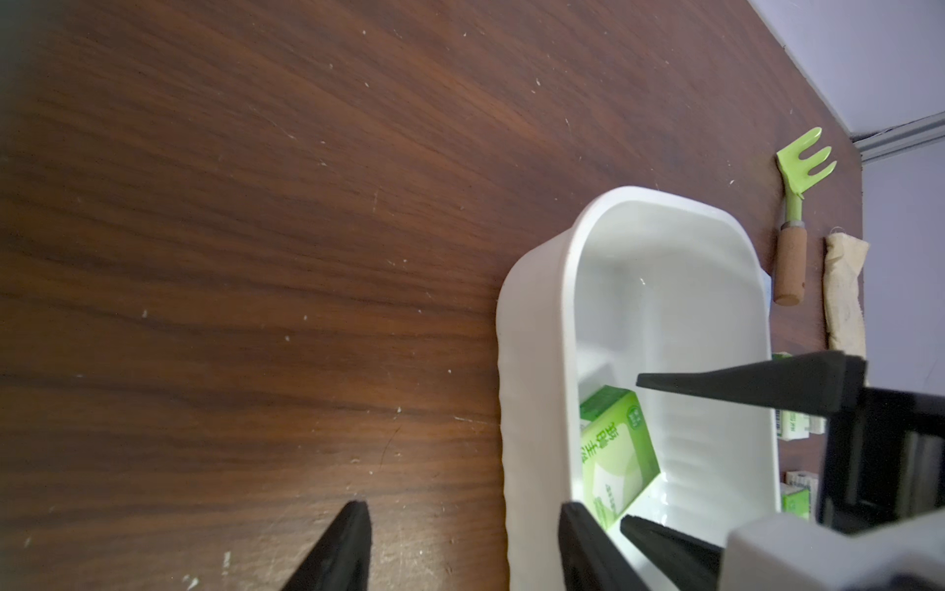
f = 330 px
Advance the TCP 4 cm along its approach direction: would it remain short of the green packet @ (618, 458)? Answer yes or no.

Yes

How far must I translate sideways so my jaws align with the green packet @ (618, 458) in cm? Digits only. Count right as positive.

+7.5

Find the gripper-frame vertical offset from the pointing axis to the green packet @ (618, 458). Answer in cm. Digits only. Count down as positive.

+5.1

